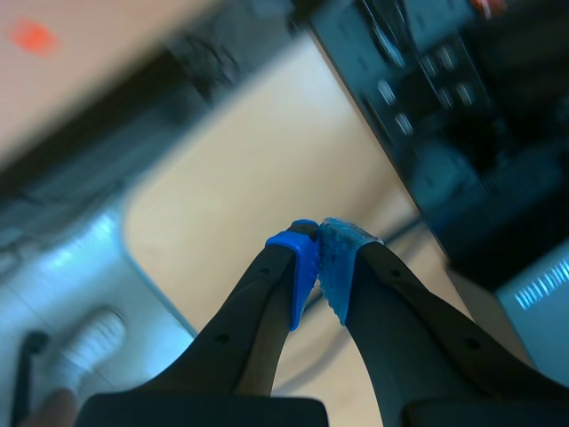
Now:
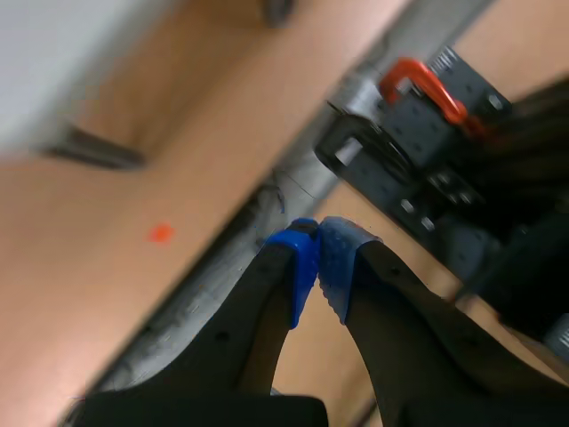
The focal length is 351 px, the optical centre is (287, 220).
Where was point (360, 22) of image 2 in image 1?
out of view
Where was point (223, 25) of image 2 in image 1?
out of view
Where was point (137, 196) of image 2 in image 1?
out of view
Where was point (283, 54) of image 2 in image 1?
out of view
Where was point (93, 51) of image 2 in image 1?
out of view
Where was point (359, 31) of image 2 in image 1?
out of view
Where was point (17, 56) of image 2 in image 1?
out of view
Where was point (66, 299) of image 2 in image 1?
out of view
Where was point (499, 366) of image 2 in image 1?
on the gripper
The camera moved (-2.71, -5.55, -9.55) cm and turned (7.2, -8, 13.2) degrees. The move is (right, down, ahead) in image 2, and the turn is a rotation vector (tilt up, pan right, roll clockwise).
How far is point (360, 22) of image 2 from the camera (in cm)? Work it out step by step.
Match in image 1: out of view, so can't triangulate
Depth by eye ≈ 41.5 cm
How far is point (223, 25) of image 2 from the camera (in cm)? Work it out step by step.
Match in image 1: out of view, so can't triangulate
Depth by eye ≈ 40.2 cm
